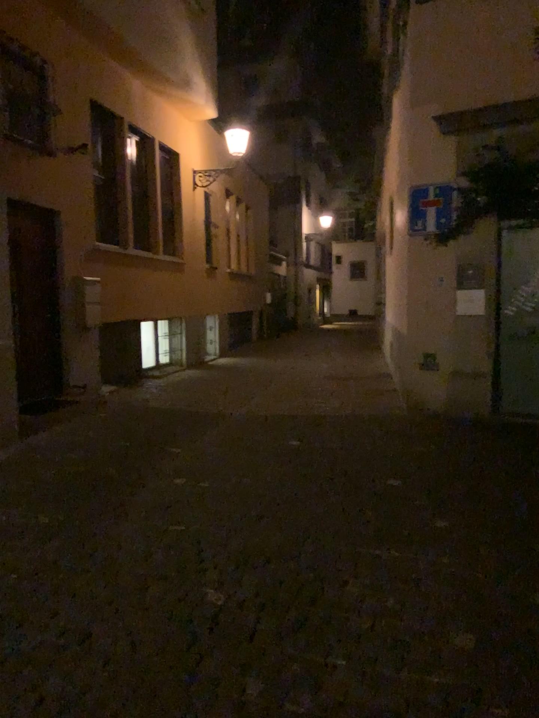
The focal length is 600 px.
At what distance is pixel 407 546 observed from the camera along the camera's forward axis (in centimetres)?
345

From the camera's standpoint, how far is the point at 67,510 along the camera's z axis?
13.3ft

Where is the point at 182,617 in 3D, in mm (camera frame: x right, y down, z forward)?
(-403, 1251, 2803)

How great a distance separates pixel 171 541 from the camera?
359 cm

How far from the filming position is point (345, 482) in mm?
4547

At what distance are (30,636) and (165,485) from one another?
2.01m

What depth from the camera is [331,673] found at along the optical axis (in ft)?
7.87

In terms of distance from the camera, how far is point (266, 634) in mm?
2664

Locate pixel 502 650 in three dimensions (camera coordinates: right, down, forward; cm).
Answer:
(98, 125, 250)

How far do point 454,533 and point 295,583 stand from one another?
113cm

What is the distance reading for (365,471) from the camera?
4.78 metres

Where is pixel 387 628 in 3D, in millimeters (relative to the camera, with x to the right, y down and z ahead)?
(536, 1248, 2684)

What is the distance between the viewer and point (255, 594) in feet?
9.78

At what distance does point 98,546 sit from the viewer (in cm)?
352

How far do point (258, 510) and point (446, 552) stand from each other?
1.27m
